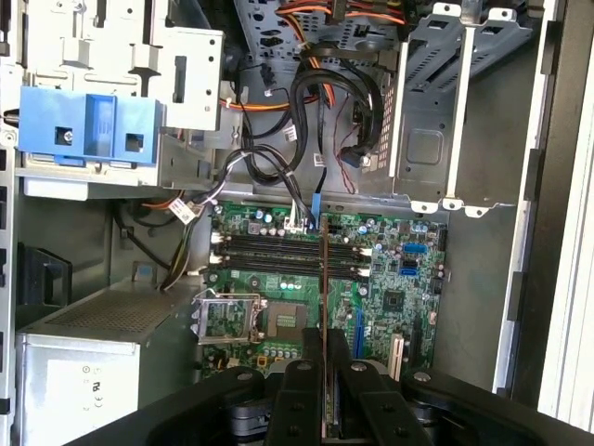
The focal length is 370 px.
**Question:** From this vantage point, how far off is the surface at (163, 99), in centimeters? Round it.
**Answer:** 23 cm.

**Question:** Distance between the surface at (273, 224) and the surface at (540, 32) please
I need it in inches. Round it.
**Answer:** 10 in.

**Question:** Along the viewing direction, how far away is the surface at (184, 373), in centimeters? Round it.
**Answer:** 35 cm.

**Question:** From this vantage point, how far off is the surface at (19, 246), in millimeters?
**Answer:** 238 mm.

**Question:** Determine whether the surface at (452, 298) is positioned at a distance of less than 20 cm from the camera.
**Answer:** No.

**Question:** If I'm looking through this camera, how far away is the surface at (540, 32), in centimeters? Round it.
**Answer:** 22 cm.

